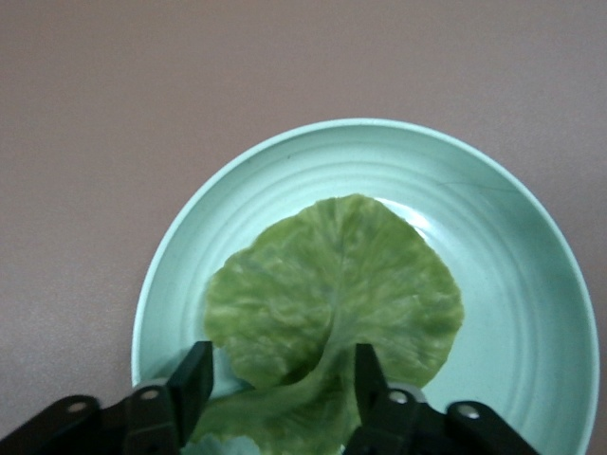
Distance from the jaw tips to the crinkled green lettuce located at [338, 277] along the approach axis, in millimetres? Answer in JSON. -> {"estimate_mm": 9}
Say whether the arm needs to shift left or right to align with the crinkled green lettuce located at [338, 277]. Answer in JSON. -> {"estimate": "right"}
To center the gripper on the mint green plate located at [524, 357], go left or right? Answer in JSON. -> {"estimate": "right"}
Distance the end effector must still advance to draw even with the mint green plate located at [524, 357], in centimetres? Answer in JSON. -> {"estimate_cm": 1.1}
